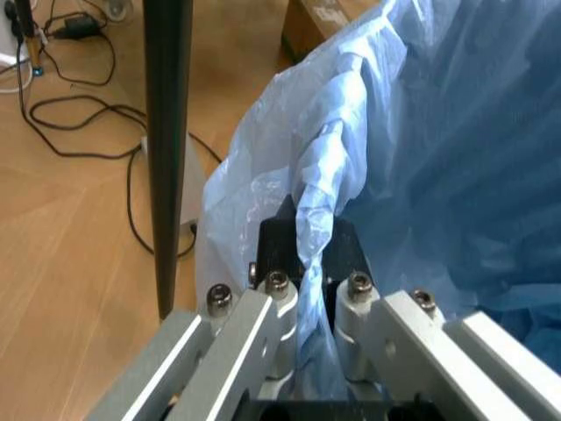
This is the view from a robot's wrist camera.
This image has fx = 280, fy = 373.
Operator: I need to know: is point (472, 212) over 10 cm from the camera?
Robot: Yes.
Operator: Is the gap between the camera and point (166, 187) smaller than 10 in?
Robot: No.
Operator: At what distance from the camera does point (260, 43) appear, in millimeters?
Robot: 1270
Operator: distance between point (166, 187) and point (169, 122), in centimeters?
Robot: 7.5
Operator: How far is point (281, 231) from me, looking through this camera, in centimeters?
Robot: 10.8
